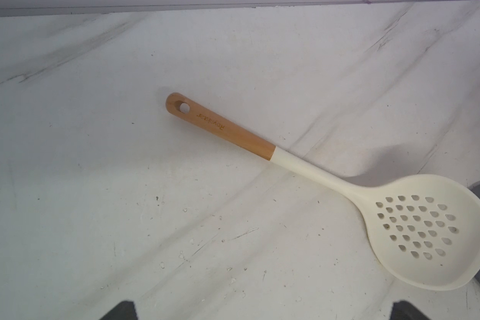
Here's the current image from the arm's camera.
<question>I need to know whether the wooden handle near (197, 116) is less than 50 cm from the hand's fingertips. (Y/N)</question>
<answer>Y</answer>
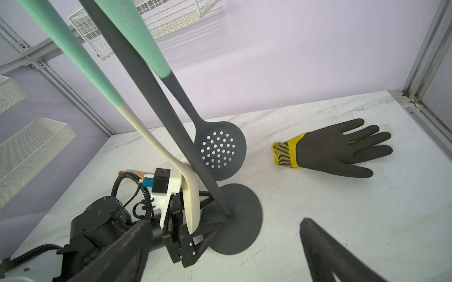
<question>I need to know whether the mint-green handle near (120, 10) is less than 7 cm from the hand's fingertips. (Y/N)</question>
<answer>N</answer>
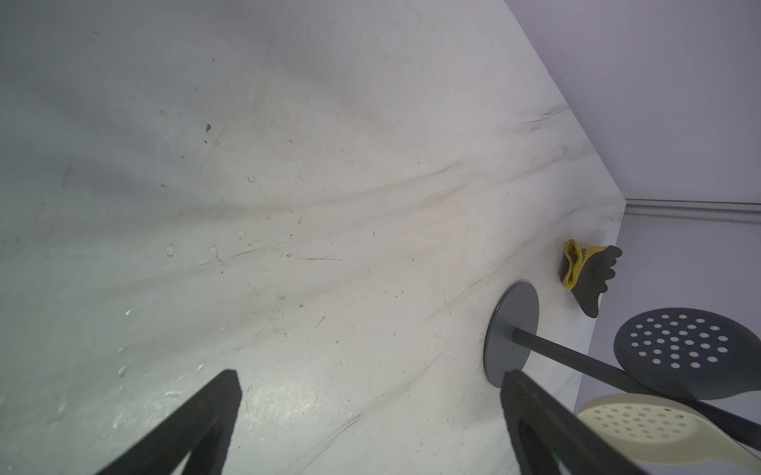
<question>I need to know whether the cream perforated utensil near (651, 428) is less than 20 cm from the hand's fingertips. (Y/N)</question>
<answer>N</answer>
